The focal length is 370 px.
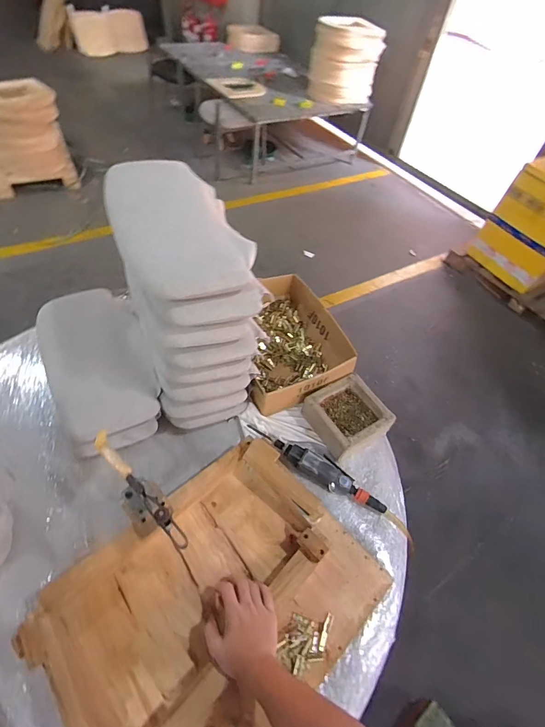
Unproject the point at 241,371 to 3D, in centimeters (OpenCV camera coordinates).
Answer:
(-7.0, 1.7, 83.9)

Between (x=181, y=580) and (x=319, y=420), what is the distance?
448mm

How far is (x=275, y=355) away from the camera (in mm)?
1088

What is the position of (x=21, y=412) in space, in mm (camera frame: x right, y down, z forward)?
(-619, 121, 913)

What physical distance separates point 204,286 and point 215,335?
0.11 metres

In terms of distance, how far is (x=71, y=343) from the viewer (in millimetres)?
883

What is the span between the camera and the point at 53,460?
83.0 cm

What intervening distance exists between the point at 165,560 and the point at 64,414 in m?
0.39

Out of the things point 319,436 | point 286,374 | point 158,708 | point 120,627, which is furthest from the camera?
point 286,374

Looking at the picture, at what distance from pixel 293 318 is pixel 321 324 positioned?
0.10 metres

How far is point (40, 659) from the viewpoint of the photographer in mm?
569

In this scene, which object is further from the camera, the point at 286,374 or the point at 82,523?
the point at 286,374

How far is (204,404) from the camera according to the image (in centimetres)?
85.0

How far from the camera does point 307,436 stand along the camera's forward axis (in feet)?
3.06

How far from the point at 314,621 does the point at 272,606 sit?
0.10 meters

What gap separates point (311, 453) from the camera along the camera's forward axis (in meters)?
0.87

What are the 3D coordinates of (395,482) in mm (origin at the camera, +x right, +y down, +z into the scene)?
(292, 282, 880)

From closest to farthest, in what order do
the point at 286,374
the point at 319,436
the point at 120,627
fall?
the point at 120,627, the point at 319,436, the point at 286,374

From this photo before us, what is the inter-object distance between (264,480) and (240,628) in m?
0.28

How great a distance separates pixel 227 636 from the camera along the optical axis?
1.979 ft

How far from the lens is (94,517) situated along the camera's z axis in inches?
31.74

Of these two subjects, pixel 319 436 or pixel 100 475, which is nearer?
pixel 100 475

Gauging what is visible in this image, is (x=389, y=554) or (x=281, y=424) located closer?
(x=389, y=554)
